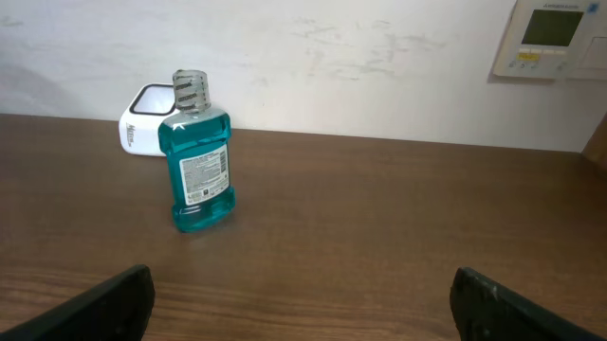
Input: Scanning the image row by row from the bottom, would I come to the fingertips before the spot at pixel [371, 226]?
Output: Yes.
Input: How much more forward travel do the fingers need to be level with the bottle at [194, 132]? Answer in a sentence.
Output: To be level with the bottle at [194, 132], the gripper must still advance 22.0 cm.
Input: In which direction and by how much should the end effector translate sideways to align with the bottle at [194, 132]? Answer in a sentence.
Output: To line the gripper up with the bottle at [194, 132], it needs to move 10.6 cm left.
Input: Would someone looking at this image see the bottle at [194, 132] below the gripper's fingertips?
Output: No.
